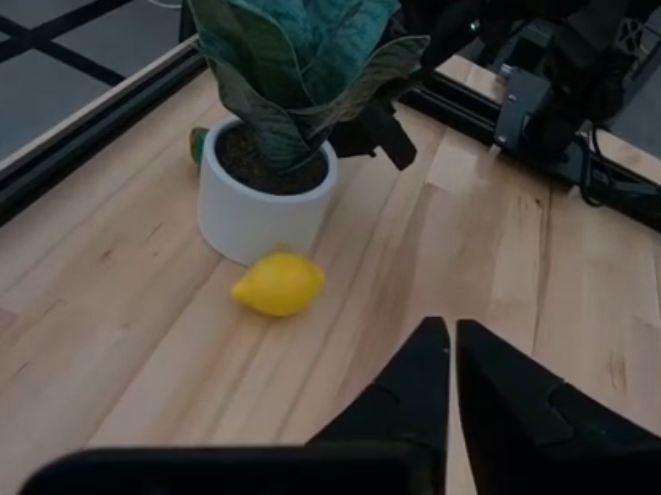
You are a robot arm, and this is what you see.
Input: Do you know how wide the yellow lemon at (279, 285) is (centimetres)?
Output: About 4.6 centimetres.
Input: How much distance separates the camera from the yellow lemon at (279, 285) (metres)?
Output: About 0.353 metres.
